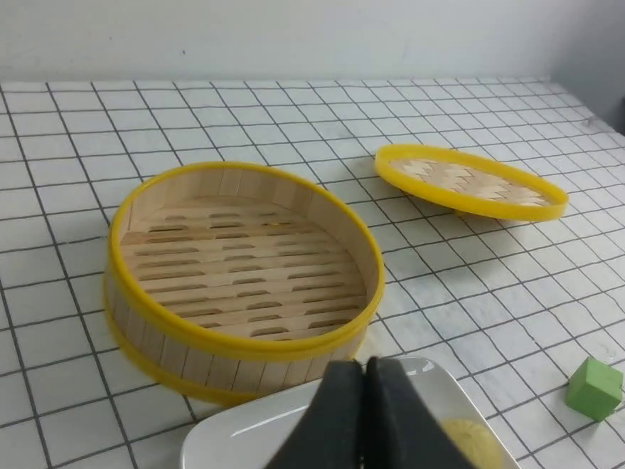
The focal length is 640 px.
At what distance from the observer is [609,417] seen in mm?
577

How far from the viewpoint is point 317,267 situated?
55.2cm

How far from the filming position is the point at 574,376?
580 millimetres

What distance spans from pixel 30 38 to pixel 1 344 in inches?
14.96

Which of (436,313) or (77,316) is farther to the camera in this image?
(436,313)

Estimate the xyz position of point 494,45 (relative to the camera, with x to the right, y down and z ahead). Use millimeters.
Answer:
(308, -320, 1078)

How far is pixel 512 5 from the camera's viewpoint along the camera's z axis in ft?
3.373

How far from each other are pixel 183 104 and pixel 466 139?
0.412m

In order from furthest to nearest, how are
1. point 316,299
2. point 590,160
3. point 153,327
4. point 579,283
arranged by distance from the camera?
point 590,160 → point 579,283 → point 316,299 → point 153,327

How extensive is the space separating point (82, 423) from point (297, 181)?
0.874 ft

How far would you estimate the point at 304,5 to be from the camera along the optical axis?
843mm

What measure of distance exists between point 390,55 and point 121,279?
65.7 cm

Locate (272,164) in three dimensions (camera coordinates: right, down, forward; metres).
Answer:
(-0.046, -0.081, 0.747)

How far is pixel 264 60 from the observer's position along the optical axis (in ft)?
2.861

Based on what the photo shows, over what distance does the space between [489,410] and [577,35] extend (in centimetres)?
86.2

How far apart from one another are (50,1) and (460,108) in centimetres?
61.1

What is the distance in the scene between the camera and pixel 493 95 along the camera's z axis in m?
1.107

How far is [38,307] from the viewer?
0.501 metres

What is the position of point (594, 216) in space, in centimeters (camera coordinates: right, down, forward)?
(38.7, -2.4, 86.9)

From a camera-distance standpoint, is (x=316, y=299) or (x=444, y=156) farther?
(x=444, y=156)

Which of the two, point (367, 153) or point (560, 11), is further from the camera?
point (560, 11)

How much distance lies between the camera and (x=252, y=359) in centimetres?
43.9

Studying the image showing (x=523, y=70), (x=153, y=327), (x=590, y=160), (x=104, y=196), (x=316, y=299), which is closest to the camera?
(x=153, y=327)
